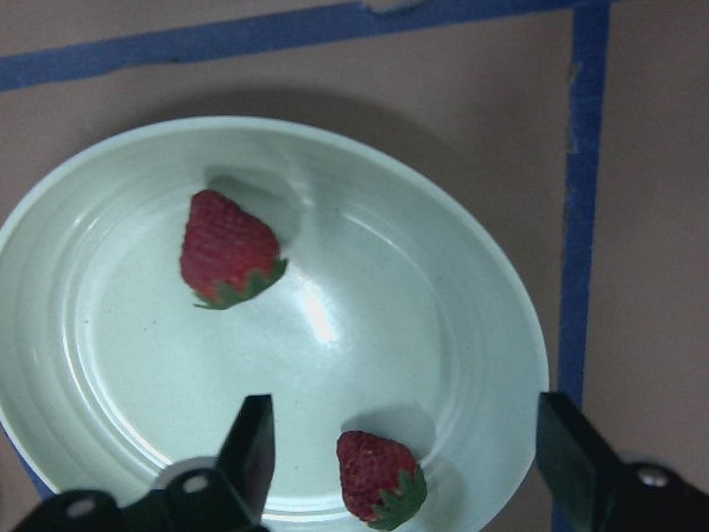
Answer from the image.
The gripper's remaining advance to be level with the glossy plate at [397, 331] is 1.9 inches.
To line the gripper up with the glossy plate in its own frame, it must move 0.4 inches up.
